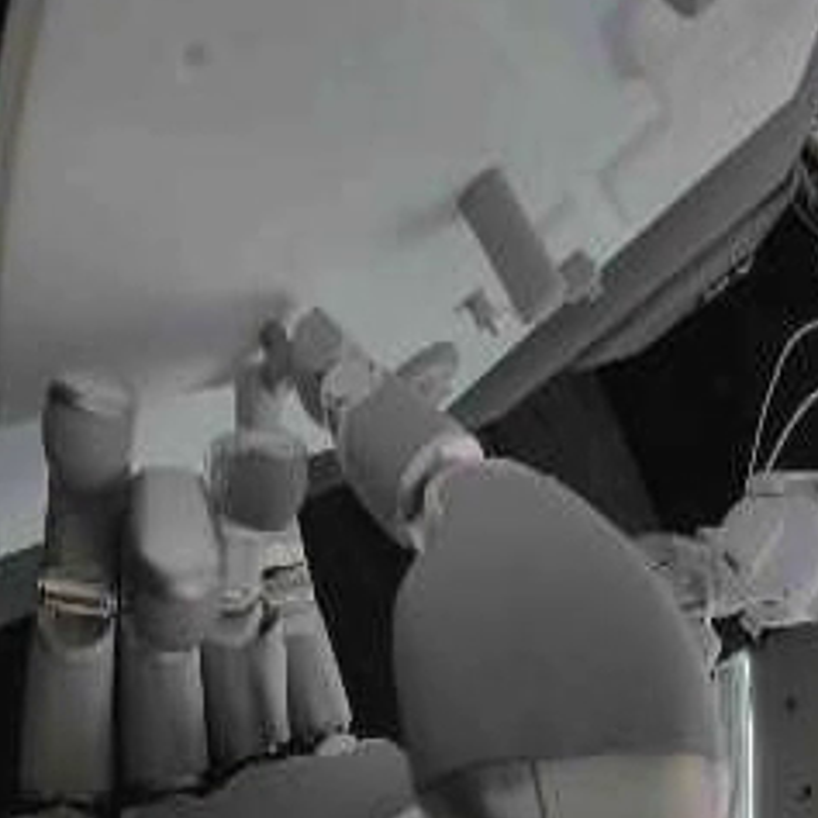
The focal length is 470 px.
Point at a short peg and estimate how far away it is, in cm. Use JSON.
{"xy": [509, 236], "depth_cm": 12.1}
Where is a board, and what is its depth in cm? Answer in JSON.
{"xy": [302, 1], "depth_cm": 6.0}
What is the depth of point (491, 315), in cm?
23.5
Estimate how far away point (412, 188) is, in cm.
11.9
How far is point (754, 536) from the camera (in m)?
0.271
